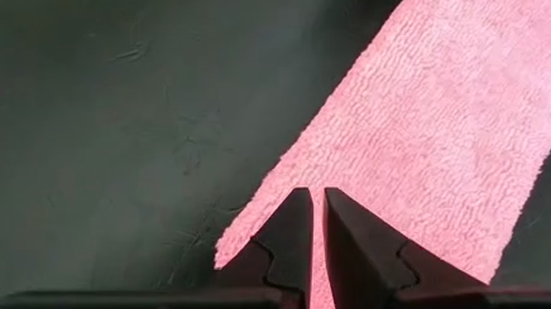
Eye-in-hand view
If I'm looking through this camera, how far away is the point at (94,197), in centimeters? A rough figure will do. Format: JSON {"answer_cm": 16}
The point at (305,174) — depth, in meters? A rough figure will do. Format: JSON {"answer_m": 0.17}
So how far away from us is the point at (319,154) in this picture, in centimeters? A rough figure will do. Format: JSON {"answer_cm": 17}
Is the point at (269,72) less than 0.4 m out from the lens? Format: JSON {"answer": true}
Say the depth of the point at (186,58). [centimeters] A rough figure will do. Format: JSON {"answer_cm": 18}
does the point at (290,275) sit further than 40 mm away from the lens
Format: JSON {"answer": true}
